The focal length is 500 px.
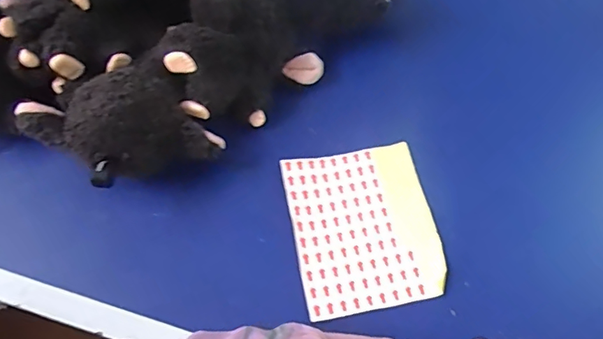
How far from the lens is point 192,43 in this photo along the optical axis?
34.8cm

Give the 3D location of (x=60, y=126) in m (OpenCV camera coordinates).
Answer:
(-0.162, -0.029, 0.337)

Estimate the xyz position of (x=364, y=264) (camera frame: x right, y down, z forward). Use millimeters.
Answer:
(44, 67, 347)

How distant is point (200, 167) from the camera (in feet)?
1.181

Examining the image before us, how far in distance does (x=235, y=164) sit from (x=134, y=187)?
7.3 centimetres

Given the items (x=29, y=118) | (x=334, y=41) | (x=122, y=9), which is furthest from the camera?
(x=334, y=41)

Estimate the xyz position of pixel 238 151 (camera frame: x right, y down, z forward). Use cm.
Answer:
(-4.8, -1.3, 37.4)

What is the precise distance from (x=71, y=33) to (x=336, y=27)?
20.2 cm

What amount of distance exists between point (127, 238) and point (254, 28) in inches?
7.22

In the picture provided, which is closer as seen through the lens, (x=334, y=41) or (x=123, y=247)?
(x=123, y=247)

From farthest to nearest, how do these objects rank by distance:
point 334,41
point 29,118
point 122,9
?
point 334,41, point 122,9, point 29,118

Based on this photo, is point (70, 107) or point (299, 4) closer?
point (70, 107)

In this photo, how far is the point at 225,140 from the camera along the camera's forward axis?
37.1 centimetres

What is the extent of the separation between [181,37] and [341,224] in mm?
172

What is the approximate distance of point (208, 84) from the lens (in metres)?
0.366

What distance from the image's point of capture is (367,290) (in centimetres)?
33.8

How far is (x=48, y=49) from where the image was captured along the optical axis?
1.187ft

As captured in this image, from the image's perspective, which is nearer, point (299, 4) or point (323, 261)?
point (323, 261)

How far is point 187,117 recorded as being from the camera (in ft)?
1.185

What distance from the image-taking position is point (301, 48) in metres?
0.405

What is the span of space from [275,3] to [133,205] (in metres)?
0.186

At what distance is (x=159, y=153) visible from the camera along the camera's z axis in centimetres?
34.4

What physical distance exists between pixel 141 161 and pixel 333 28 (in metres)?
0.187
